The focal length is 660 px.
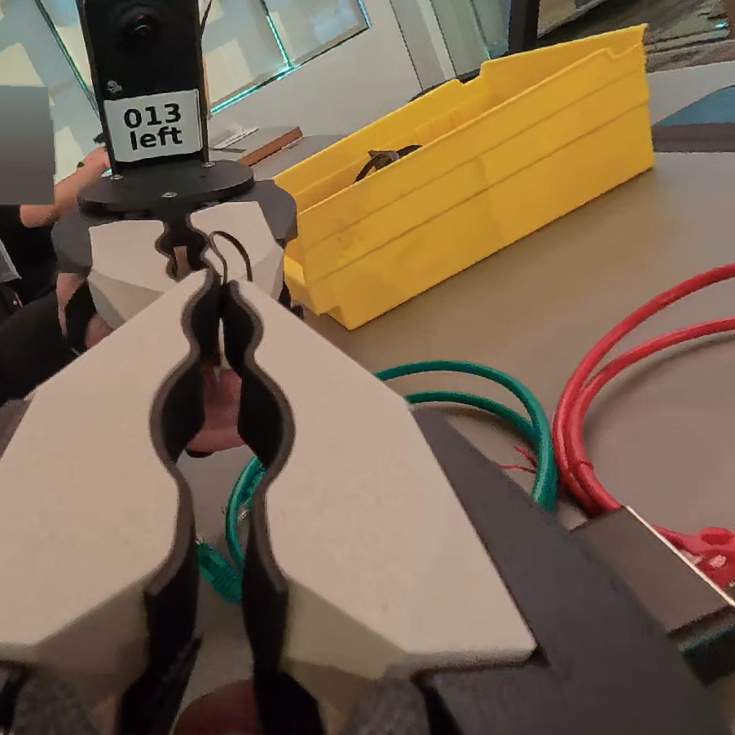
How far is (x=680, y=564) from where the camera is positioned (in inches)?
8.47

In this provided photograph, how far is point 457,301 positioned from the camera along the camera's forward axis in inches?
19.18

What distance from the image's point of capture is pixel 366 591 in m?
0.072

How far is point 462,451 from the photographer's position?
94 millimetres

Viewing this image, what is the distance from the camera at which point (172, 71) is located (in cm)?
24.6

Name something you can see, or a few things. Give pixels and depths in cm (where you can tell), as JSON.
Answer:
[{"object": "green cord", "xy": [486, 402]}, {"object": "yellow bin", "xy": [478, 173], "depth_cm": 49.5}, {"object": "black switch", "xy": [665, 580], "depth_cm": 21.4}]

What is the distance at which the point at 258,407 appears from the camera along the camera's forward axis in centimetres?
10.1

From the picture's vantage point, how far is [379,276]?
49.8cm
